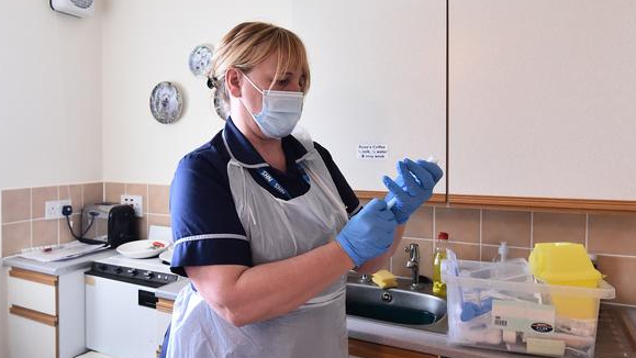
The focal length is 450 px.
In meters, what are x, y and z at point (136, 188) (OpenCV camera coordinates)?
(-1.03, 0.05, 2.55)

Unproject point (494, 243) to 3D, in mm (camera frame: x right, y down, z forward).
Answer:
(652, 237, 1627)

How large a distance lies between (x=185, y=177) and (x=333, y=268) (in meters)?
0.35

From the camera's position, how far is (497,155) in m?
1.33

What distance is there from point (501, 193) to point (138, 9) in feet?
7.25

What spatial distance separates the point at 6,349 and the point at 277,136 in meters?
2.09

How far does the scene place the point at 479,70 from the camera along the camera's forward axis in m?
1.34

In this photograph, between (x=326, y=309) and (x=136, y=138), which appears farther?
(x=136, y=138)

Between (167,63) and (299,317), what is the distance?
1.89m

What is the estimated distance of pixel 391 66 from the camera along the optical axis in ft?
4.86

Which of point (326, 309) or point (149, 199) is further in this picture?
point (149, 199)

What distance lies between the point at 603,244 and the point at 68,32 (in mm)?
2729

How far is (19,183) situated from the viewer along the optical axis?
225cm

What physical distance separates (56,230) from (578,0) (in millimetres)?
2566

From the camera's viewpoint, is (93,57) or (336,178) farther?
(93,57)

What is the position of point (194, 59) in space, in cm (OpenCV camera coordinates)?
(-64, -62, 233)

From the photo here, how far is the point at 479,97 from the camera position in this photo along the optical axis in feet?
4.42

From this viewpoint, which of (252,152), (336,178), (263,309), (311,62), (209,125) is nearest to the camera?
(263,309)

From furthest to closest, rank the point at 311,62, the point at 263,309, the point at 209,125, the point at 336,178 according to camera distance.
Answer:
1. the point at 209,125
2. the point at 311,62
3. the point at 336,178
4. the point at 263,309

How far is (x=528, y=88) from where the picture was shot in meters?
1.28

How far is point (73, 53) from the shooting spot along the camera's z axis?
2.50 m

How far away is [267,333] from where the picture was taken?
99cm

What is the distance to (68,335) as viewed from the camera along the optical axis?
2.12 m
